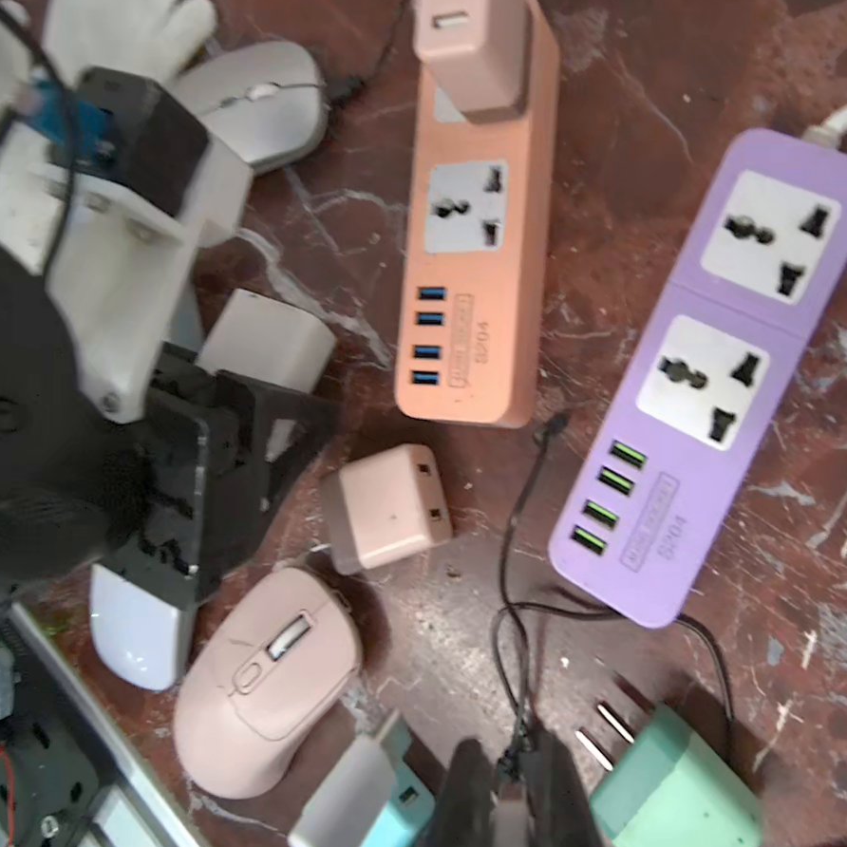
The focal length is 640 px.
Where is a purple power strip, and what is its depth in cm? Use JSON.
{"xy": [746, 295], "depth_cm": 21.4}
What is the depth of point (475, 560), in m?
0.273
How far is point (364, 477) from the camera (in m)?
0.263
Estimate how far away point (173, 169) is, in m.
0.193
